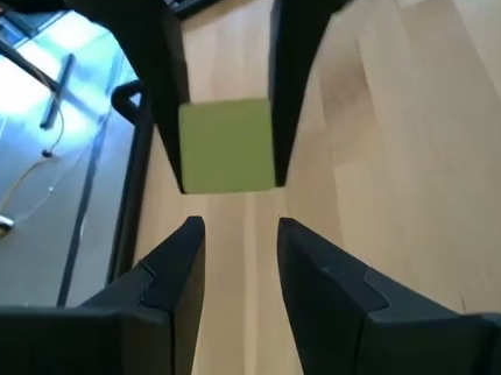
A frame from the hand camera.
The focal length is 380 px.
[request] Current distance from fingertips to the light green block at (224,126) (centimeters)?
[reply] 4.0 cm
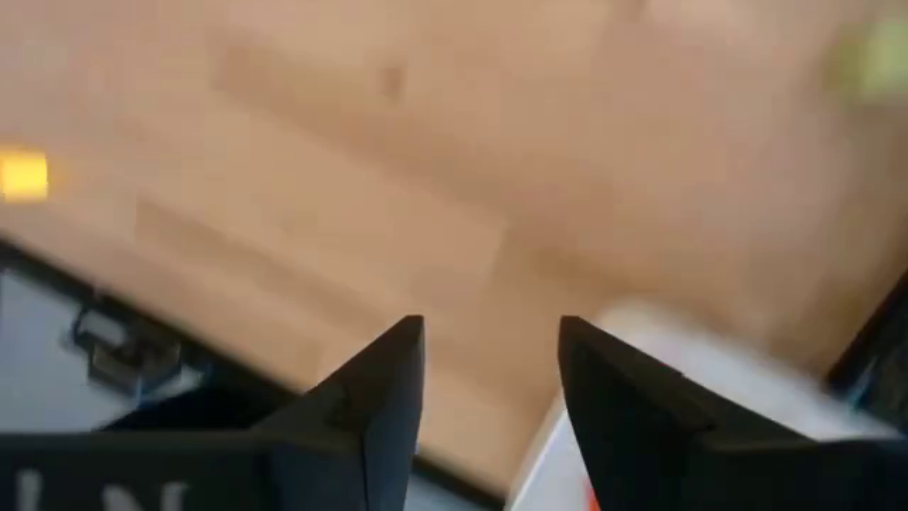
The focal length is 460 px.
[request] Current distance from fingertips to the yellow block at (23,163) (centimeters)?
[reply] 43.7 cm
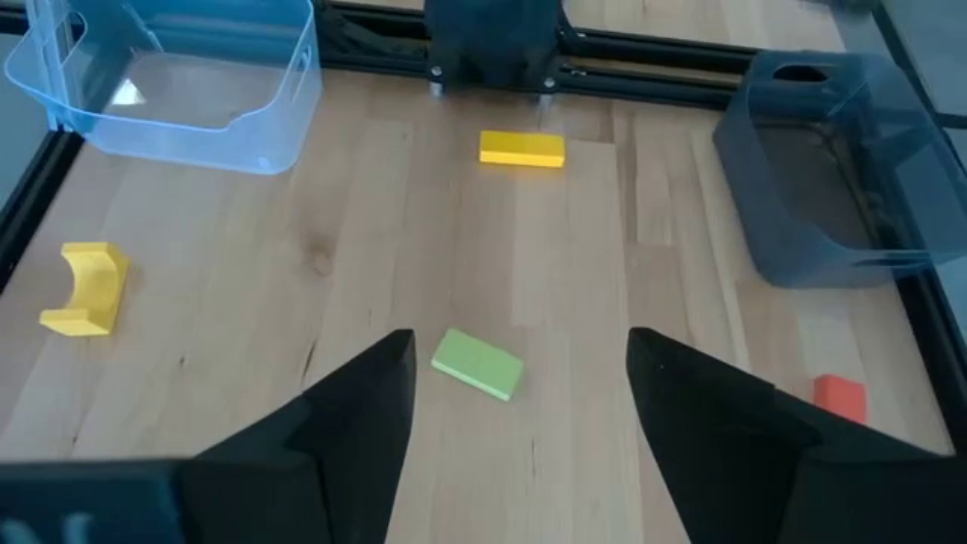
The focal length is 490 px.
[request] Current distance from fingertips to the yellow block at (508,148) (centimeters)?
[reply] 35.4 cm
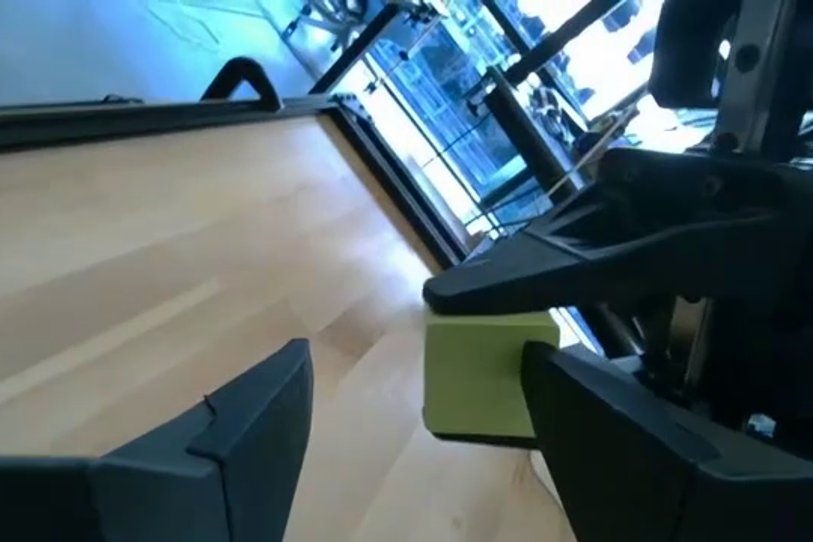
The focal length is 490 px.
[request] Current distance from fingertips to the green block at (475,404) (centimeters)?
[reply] 2.3 cm
